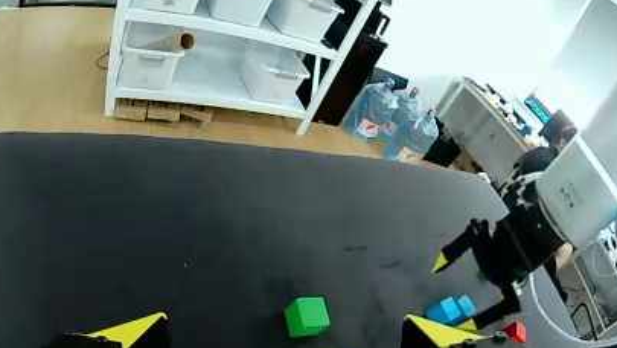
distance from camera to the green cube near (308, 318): 284 mm
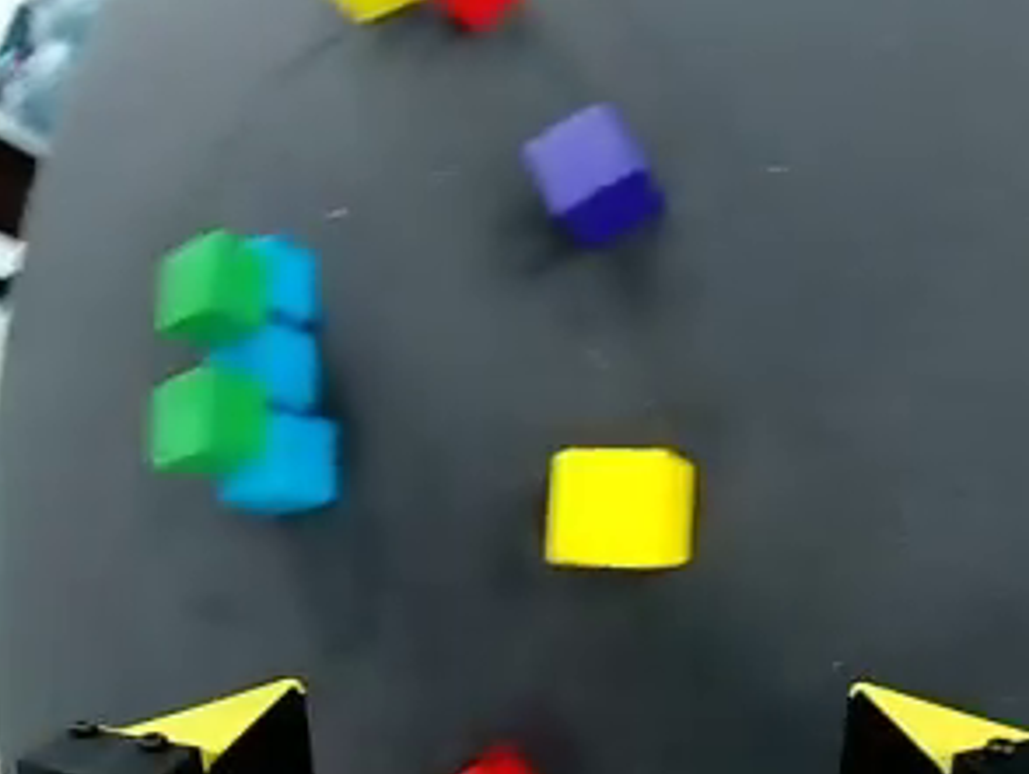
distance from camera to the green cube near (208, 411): 219 mm
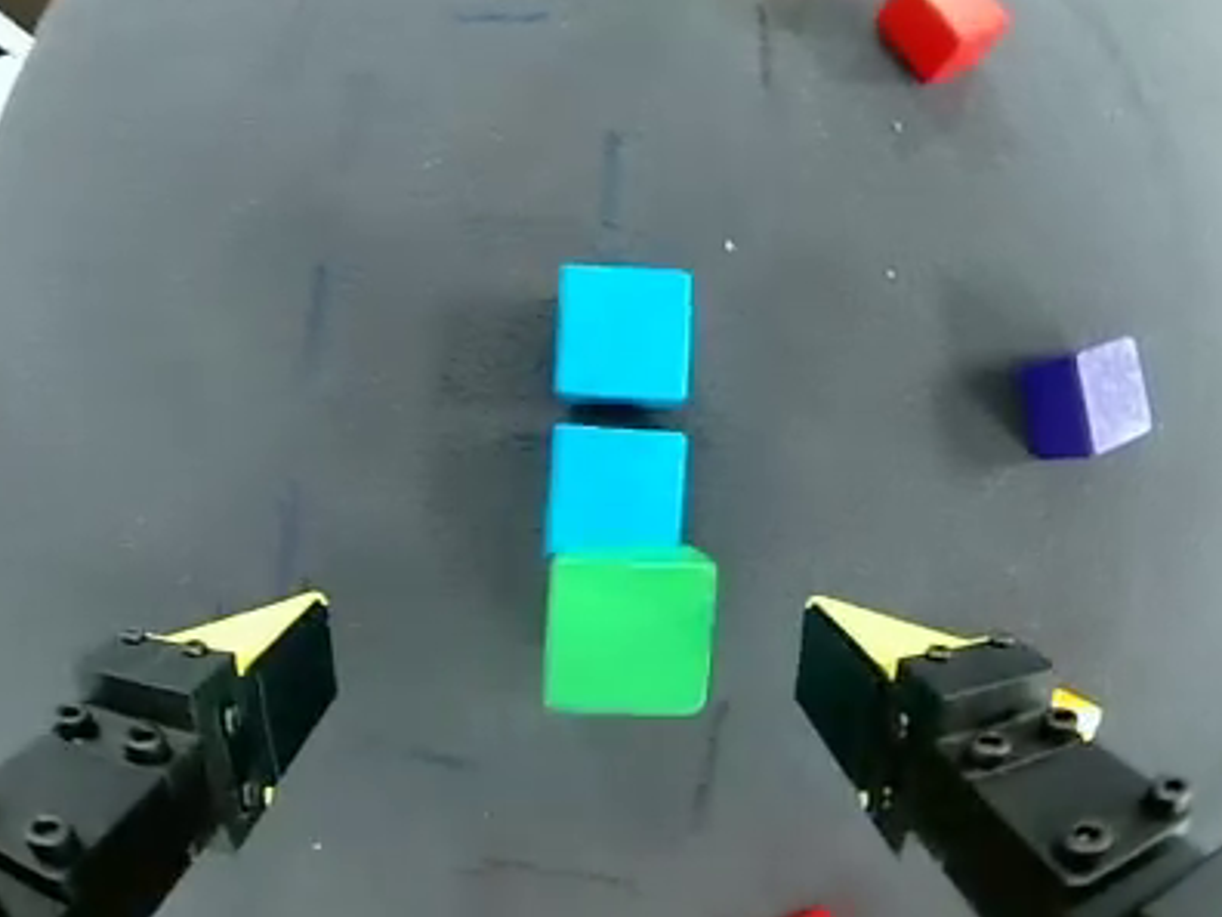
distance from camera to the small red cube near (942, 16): 154 mm
